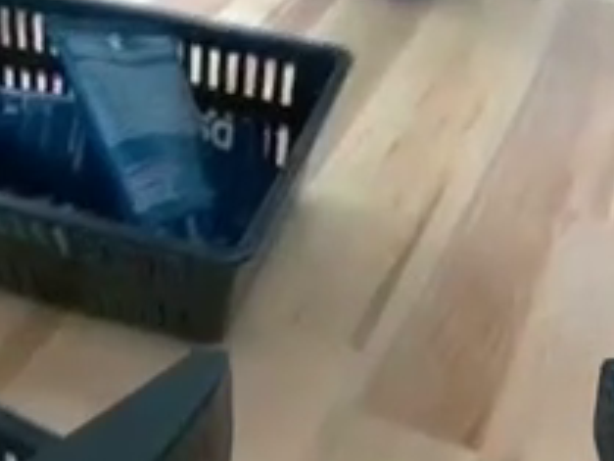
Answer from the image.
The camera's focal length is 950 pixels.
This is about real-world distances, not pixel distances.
1. The point at (83, 183) to the point at (603, 115), how far? Roughly is fine. Answer in a sentence.
The distance from the point at (83, 183) to the point at (603, 115) is 22 cm.
2. Find the distance between the point at (286, 174) and the camera. Roughly is fine. Answer in a sentence.
The point at (286, 174) is at a depth of 28 cm.
3. What's the range from the camera to the point at (195, 183)? Roughly is fine. Answer in a sentence.
The camera is separated from the point at (195, 183) by 29 cm.
4. For the log: distance between the point at (4, 177) and the point at (195, 183)? Roughly is fine. Answer in a sentence.
The distance of the point at (4, 177) from the point at (195, 183) is about 6 cm.
5. When you look at this picture and think about how far things are from the camera, which would you say is nearer, the point at (483, 60) or the point at (4, 177)? Answer in a sentence.
Measured from the camera, the closer of the point at (483, 60) and the point at (4, 177) is the point at (4, 177).
6. From the camera's point of view, is the point at (603, 115) more than 70 cm away? Answer yes or no.
No
7. Is the point at (83, 183) in excess of 20 cm from the lens? Answer yes or no.
Yes
